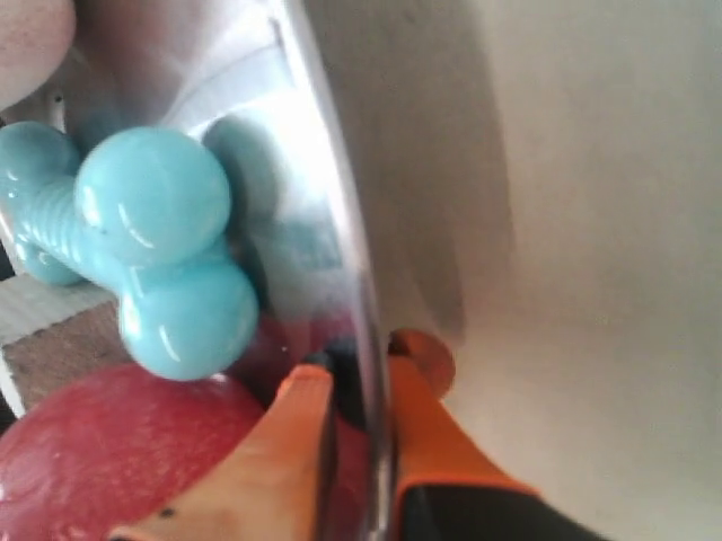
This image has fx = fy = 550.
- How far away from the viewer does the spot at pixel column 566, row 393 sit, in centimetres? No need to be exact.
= 12
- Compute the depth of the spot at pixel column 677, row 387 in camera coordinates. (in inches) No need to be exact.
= 4
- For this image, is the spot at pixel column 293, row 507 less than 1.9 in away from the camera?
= No.
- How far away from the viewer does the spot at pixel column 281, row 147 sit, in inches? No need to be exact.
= 5
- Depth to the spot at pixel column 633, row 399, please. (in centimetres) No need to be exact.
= 11
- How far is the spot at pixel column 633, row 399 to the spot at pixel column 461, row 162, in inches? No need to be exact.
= 2
